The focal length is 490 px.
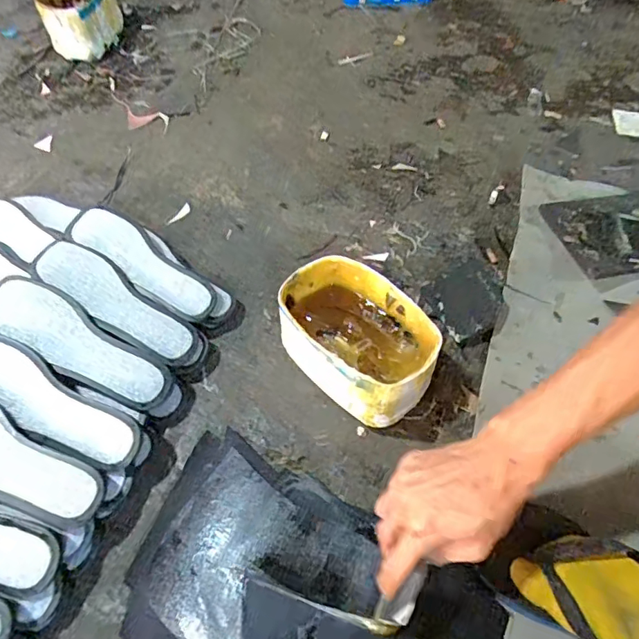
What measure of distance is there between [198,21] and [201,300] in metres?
0.91

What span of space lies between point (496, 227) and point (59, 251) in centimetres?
65.0

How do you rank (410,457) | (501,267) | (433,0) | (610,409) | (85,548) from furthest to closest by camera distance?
(433,0), (501,267), (85,548), (410,457), (610,409)

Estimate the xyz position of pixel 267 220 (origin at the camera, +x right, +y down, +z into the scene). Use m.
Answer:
(-0.087, -0.166, 0.823)

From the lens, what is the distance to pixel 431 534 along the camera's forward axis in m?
0.40

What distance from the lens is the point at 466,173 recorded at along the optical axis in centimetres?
87.8

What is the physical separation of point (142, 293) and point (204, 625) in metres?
0.39

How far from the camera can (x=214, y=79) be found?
3.508ft

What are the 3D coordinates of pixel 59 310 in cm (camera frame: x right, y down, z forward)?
(-31.5, -1.1, 59.6)

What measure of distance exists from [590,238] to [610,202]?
14.0cm

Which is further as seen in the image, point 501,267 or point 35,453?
point 501,267

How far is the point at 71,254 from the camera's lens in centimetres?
64.6

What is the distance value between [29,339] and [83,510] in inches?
8.11

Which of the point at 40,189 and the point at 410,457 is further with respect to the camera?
the point at 40,189

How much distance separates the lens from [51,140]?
0.95 meters

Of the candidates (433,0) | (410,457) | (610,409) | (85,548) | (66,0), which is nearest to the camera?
(610,409)

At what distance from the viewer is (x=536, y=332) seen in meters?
0.67

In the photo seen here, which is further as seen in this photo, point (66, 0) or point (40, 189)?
point (66, 0)

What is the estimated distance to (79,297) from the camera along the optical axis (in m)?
0.62

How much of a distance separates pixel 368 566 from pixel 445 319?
32.8 cm

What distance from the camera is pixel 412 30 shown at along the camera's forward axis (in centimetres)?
119.0

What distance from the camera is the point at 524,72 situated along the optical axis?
1067mm

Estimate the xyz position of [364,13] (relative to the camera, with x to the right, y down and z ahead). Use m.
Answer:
(0.112, -0.770, 1.243)
